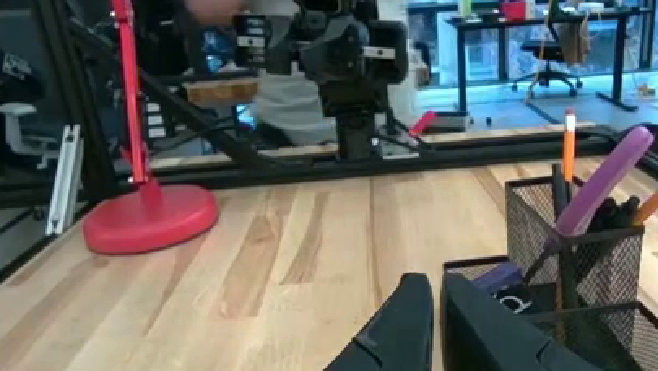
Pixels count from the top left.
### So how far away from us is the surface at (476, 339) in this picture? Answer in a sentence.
Looking through the camera, the surface at (476, 339) is about 0.076 m away.

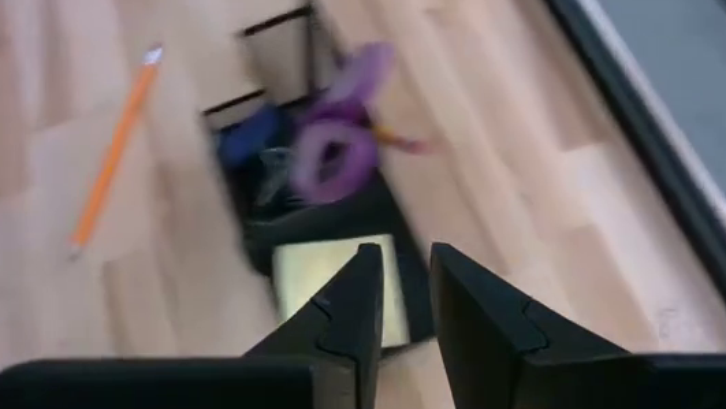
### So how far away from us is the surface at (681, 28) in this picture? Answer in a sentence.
Looking through the camera, the surface at (681, 28) is about 1.307 m away.

